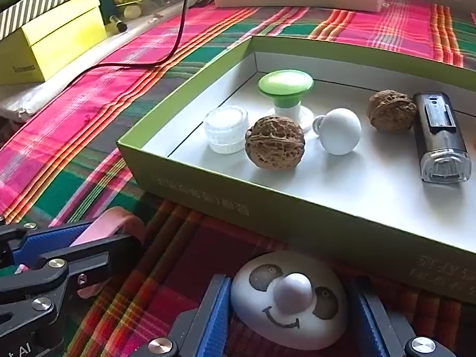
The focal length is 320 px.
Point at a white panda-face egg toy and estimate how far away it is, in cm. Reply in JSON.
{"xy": [288, 296], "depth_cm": 10.5}
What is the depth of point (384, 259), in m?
0.120
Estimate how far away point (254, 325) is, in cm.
10.8
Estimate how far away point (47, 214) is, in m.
0.178
